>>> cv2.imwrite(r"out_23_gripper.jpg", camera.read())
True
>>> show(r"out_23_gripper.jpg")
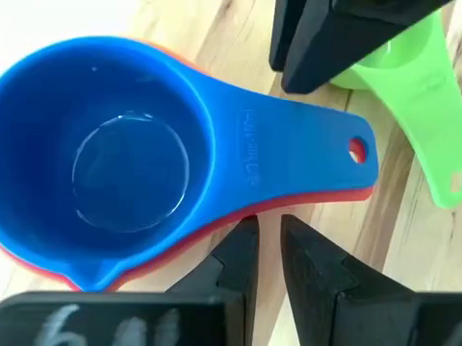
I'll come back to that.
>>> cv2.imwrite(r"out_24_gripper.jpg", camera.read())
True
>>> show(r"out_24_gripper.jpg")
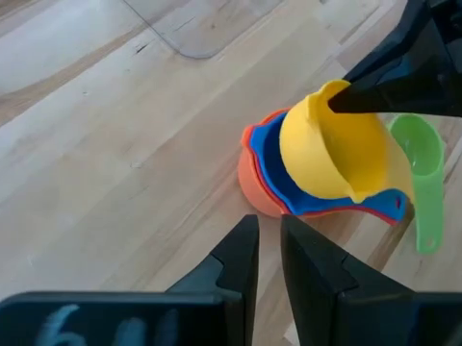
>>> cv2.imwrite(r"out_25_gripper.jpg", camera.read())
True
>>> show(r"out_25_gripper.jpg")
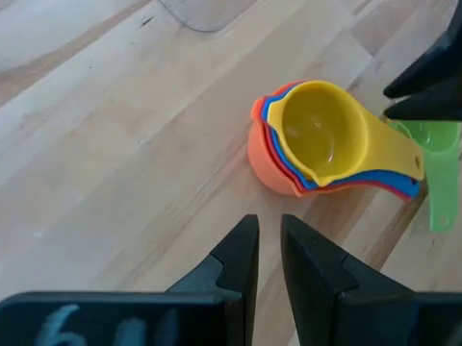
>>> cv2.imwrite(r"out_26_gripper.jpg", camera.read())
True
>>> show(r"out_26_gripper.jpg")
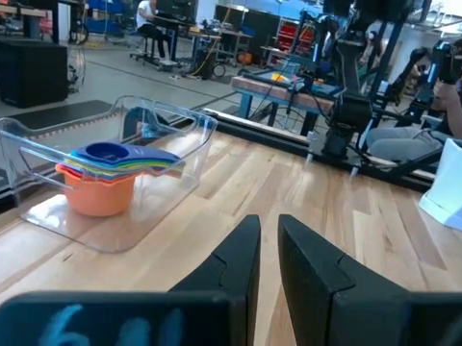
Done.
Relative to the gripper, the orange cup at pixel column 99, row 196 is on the left.
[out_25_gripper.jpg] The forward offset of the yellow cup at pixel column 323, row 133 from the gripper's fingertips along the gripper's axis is 0.155 m.
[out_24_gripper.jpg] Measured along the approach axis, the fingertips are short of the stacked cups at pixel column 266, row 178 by 0.105 m.
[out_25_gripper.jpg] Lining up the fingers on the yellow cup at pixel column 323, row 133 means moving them 0.055 m to the right and 0.001 m up.
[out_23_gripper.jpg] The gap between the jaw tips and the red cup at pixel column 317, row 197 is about 0.020 m.
